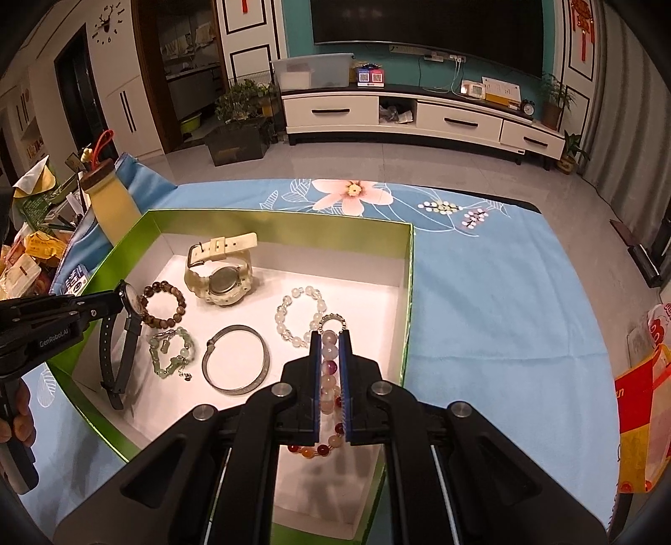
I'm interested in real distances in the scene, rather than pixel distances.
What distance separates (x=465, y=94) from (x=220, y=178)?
1.736 m

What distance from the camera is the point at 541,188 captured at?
1204 millimetres

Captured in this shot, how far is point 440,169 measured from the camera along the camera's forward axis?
1.297 meters

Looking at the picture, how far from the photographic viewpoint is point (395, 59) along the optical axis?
4.184ft

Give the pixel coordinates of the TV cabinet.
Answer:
(420,118)

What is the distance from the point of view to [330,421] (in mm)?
153

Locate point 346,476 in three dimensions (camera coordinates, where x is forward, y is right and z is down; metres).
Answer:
(0.128, 0.010, 0.131)

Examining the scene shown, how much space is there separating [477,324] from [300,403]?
0.185 metres

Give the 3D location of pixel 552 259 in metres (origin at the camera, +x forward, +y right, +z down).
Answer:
(0.236, 0.278, -0.017)

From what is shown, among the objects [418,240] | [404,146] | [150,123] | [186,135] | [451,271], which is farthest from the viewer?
[186,135]

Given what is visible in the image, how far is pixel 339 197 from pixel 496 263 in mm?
214

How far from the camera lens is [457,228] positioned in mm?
282

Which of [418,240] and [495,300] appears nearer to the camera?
[495,300]

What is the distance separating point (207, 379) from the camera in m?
0.176

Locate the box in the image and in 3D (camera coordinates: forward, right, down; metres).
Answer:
[369, 302], at (0.219, 0.033, 0.025)

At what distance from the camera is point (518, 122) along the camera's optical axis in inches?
45.43

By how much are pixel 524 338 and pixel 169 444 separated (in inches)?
10.01

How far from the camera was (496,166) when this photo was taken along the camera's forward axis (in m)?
1.358

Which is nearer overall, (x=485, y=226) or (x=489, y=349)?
(x=489, y=349)
